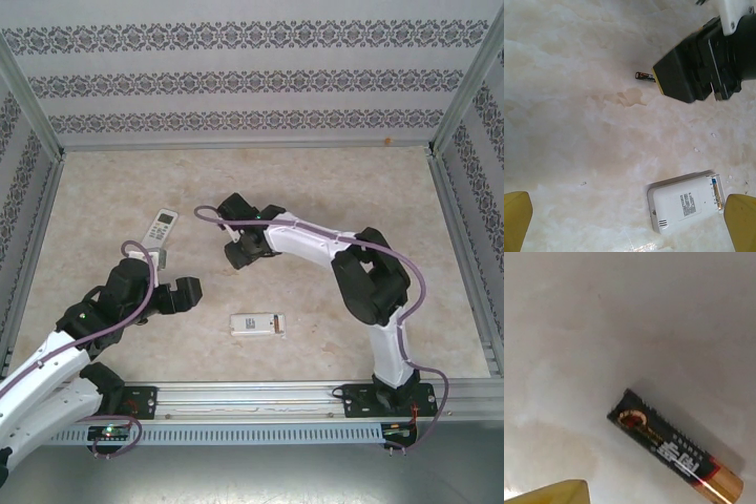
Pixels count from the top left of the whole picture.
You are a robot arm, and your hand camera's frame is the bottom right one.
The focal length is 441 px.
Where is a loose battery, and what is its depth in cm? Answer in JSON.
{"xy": [678, 450], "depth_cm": 12.0}
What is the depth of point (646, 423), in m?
0.118
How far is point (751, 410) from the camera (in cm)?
12.9
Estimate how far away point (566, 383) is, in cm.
12.6
